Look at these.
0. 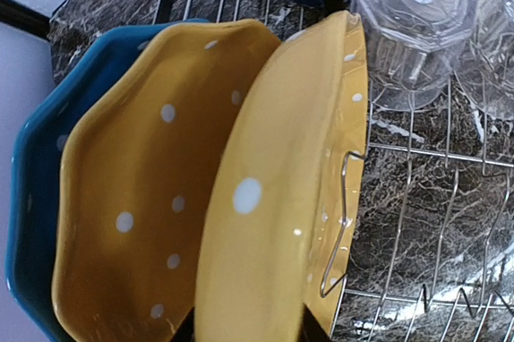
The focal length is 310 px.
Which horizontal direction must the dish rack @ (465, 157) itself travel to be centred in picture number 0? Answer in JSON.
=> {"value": "left"}
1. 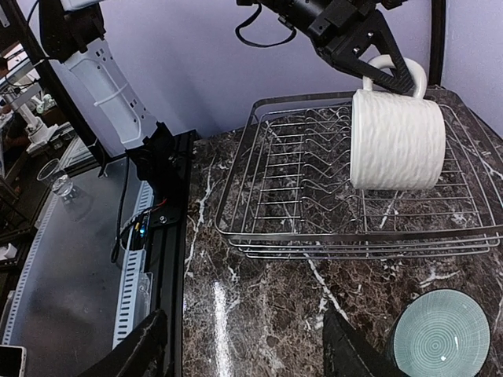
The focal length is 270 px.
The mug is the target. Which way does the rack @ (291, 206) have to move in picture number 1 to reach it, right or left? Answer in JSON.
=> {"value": "right"}
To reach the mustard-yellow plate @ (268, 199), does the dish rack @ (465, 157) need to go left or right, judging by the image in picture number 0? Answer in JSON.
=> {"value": "left"}
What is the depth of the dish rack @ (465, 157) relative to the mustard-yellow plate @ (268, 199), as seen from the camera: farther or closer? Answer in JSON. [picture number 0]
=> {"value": "farther"}
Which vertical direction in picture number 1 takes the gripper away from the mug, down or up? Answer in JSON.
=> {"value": "down"}
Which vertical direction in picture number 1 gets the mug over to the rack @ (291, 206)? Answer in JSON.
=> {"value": "down"}
